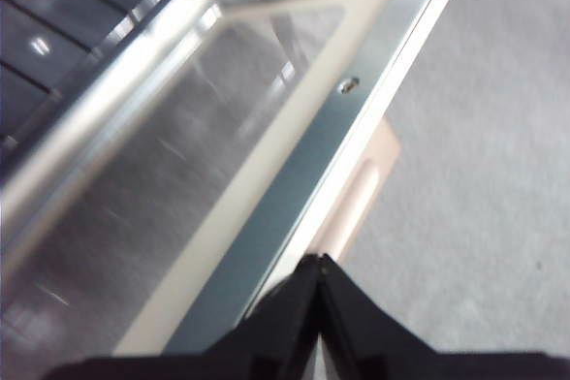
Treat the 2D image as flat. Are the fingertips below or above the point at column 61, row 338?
above

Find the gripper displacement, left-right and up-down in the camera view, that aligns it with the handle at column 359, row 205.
right 1.3 centimetres, up 0.9 centimetres

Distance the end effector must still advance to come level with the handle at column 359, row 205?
~3.4 centimetres

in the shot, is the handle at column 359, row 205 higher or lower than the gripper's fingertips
higher

